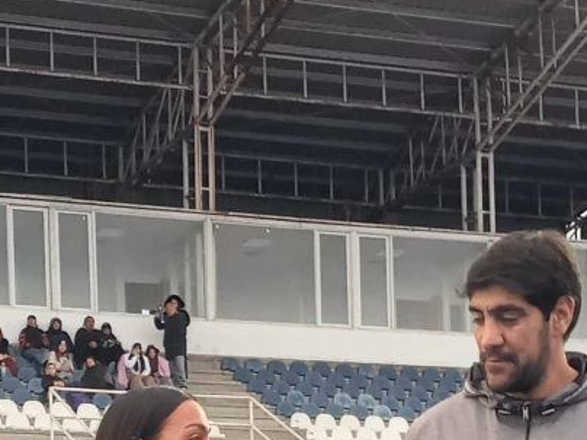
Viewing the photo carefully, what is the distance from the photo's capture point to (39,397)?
2366 centimetres

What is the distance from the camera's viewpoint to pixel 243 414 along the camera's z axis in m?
24.6

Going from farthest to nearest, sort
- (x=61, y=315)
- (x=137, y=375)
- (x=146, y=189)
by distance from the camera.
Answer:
(x=146, y=189), (x=61, y=315), (x=137, y=375)

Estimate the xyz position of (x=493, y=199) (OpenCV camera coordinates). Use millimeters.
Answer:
(3232, -331, 32310)

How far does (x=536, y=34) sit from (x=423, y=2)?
6.64 ft

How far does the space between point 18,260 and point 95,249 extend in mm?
1194

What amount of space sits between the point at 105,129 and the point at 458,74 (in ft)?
19.4

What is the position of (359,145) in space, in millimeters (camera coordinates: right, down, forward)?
(1145, -1287, 34479)

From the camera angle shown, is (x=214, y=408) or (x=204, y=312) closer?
(x=214, y=408)

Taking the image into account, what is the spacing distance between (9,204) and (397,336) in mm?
6351

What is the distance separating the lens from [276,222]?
3048 centimetres

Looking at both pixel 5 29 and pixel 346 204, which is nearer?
pixel 5 29

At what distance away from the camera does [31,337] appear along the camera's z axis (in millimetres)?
25589

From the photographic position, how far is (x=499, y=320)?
4307 millimetres

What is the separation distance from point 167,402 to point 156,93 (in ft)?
90.7

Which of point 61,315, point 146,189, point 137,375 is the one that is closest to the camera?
point 137,375

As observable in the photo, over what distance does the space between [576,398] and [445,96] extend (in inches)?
1119

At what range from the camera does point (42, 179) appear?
33.6m

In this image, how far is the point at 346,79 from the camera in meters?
31.5

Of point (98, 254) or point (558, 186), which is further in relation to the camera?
point (558, 186)

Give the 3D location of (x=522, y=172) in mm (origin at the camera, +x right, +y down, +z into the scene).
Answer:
(4153, -873, 36254)

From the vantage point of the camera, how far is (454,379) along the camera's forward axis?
2880 centimetres

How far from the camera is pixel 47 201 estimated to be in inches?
1146
